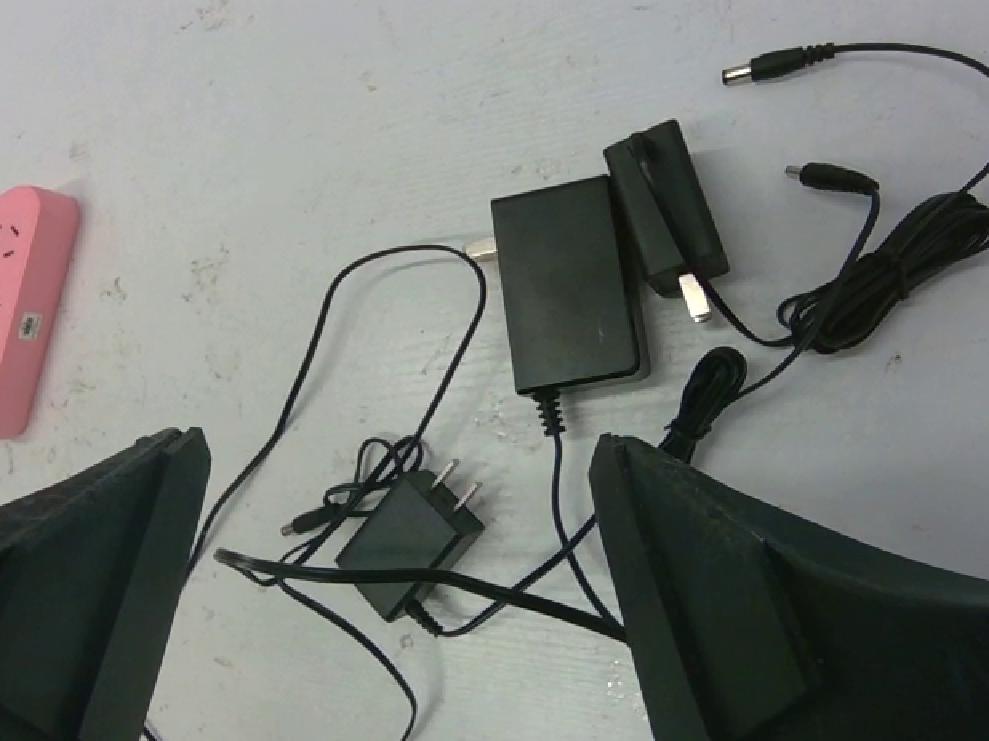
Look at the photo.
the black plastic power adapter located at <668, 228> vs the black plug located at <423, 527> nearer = The black plastic power adapter
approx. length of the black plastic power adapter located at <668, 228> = 2.5 inches
